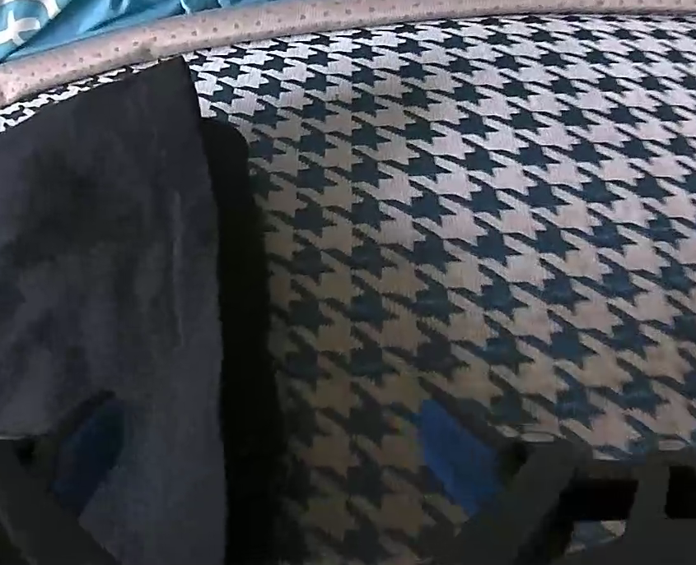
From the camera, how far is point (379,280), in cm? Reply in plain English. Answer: In camera coordinates, point (379,280) has a depth of 23.7 cm.
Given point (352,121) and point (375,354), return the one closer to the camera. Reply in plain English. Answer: When point (352,121) and point (375,354) are compared by distance to the camera, the closer is point (375,354).
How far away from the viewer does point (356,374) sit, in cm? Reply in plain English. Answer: The distance between the lens and point (356,374) is 21.9 cm.
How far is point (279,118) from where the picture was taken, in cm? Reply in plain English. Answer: Point (279,118) lies at roughly 29.1 cm from the camera.
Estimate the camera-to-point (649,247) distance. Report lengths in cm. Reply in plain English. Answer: From the viewpoint of this photo, point (649,247) is 22.7 cm away.
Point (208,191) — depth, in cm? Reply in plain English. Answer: Point (208,191) sits 22.9 cm from the camera.
